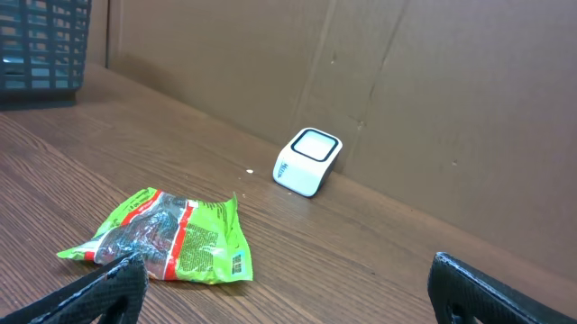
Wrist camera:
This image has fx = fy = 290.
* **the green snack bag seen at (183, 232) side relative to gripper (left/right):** left
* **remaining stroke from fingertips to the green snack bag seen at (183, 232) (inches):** 7.2
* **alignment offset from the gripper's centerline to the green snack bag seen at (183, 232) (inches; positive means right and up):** -4.4, -5.1
